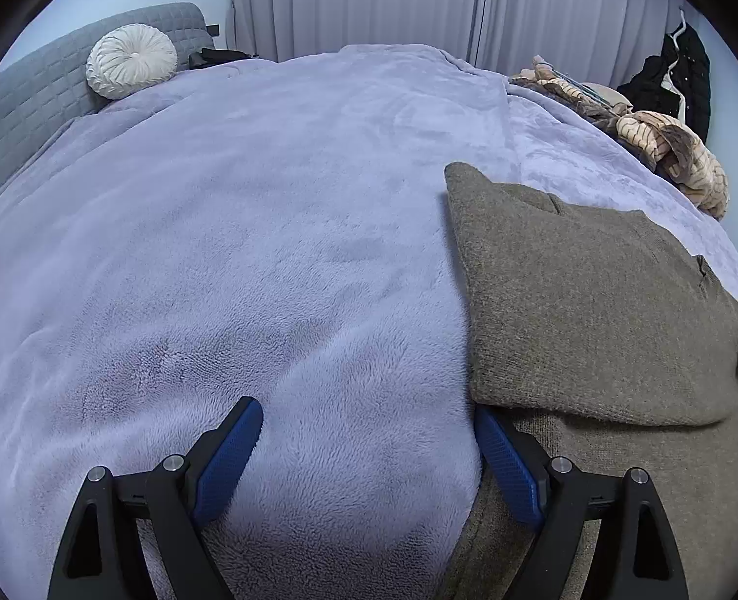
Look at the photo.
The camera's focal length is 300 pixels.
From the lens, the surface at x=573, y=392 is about 3.5 inches away.
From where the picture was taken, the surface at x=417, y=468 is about 3.2 inches away.
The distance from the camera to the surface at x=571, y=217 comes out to 6.8 inches.
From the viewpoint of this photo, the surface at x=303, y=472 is 3.0 inches away.
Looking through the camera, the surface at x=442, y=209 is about 7.2 inches away.
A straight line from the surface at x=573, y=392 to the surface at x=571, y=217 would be 5.6 inches long.
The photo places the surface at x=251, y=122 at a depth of 9.1 inches.
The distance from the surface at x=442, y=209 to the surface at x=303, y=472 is 6.5 inches.
